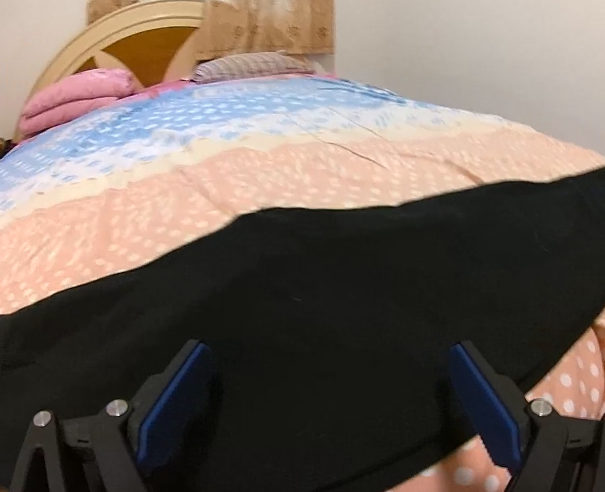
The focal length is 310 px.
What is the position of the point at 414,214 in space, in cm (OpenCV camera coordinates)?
(7.8, -2.2, 20.3)

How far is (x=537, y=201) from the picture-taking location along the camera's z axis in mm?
232

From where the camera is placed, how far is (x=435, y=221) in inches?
7.78

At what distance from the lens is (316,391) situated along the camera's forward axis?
0.116 meters

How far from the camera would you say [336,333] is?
0.137 m

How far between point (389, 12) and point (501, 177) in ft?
6.796

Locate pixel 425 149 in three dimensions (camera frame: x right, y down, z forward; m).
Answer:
(0.183, -0.147, 0.417)

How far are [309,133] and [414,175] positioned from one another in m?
0.224

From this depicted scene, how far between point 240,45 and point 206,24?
253 millimetres

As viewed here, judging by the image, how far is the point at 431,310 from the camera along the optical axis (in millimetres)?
150

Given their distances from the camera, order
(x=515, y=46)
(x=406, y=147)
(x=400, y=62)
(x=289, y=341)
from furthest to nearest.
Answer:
(x=400, y=62) → (x=515, y=46) → (x=406, y=147) → (x=289, y=341)

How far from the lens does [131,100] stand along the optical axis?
1.034m

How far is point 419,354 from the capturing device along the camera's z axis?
0.130m

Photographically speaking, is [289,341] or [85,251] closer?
[289,341]

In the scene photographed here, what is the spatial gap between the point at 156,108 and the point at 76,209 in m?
0.666

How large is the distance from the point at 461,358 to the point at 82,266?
293 millimetres

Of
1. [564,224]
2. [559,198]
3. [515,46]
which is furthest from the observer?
[515,46]

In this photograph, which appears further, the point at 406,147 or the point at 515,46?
the point at 515,46

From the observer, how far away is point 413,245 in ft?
0.599

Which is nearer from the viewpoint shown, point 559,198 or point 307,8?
point 559,198

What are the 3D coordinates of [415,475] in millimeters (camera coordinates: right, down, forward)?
(48, 102, 100)

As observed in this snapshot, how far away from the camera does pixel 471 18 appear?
44.86 inches

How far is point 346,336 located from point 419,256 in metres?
0.074
